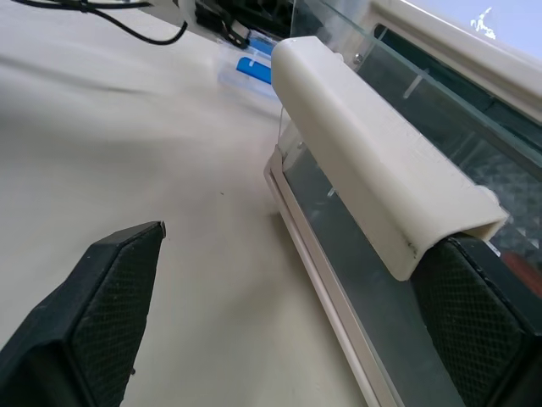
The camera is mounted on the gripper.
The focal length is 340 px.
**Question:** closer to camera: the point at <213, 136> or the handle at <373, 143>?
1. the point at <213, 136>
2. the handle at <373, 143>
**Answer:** 2.

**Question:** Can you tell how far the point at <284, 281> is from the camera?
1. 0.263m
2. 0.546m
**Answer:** 1.

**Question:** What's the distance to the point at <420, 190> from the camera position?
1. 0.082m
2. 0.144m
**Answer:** 1.

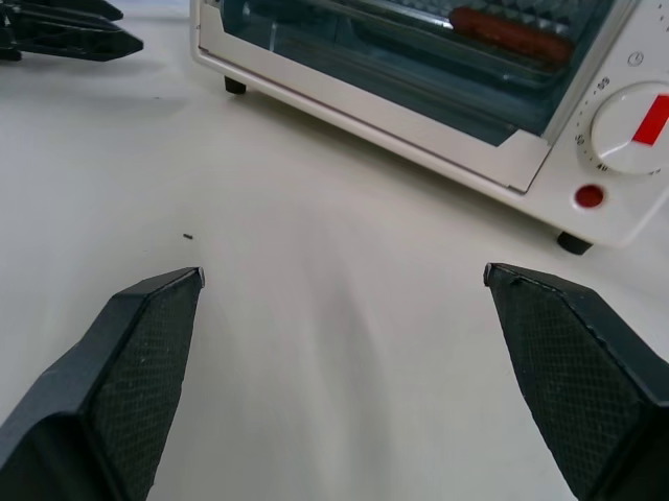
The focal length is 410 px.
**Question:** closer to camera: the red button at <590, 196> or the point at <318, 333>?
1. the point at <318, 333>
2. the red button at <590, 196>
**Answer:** 1.

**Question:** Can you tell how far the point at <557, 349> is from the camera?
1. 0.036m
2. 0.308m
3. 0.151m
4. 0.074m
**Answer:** 4.

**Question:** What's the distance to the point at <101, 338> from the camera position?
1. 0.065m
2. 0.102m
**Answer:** 1.

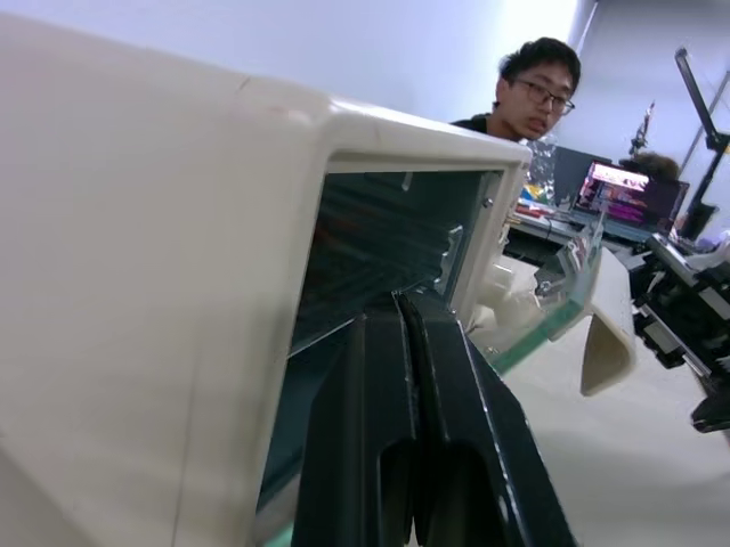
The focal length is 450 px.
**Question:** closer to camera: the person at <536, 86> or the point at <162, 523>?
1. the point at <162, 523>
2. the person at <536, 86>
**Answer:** 1.

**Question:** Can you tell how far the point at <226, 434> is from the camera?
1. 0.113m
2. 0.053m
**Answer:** 1.

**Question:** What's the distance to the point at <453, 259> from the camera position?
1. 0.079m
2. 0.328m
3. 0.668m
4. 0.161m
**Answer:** 2.

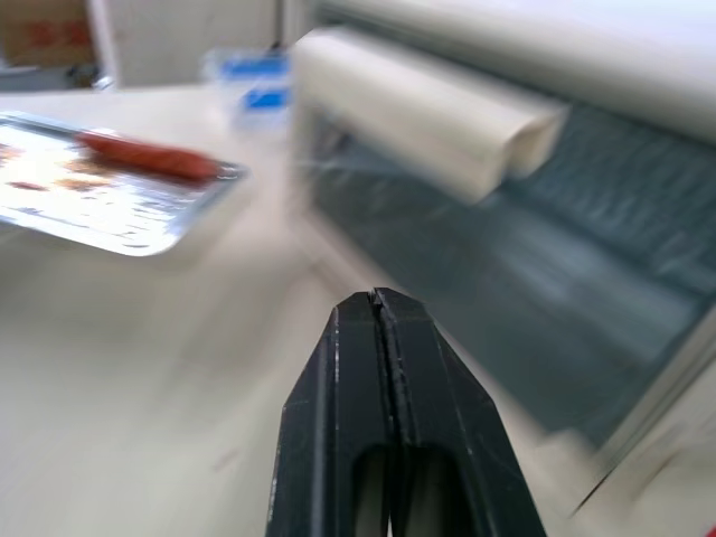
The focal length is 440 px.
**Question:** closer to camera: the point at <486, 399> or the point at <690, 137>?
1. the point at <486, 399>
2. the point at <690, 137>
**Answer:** 1.

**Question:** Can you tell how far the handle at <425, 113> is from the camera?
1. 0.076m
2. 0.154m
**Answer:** 2.

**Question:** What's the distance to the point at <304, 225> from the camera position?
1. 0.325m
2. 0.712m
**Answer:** 1.

